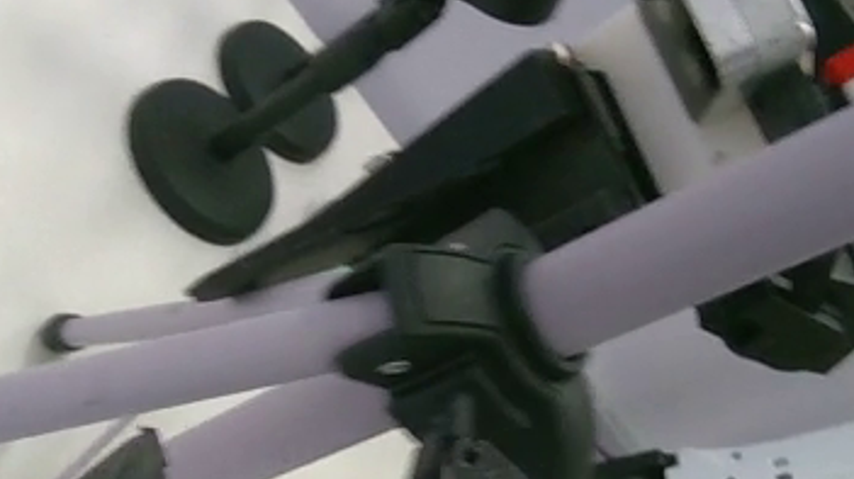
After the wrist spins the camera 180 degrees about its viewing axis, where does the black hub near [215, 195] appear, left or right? right
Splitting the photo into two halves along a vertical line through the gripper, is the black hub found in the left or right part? left
